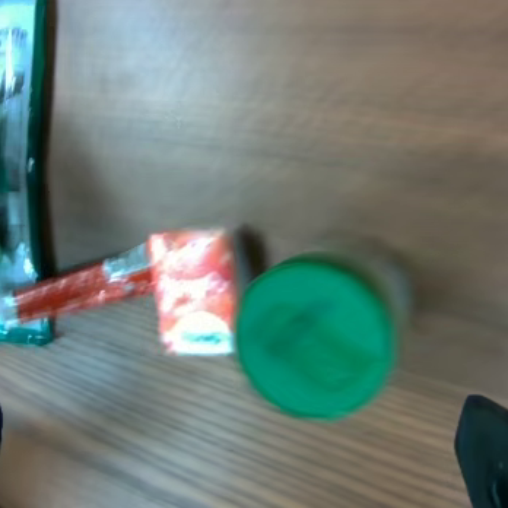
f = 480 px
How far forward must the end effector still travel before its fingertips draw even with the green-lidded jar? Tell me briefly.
8.4 cm ahead.
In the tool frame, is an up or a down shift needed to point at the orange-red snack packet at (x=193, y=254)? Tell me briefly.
Go down.
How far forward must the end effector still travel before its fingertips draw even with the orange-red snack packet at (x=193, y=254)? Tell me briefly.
16.9 cm ahead.
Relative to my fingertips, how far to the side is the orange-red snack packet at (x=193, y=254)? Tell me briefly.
2.1 cm to the left.
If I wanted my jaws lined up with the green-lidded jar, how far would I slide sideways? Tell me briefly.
Something like 3.6 cm to the right.
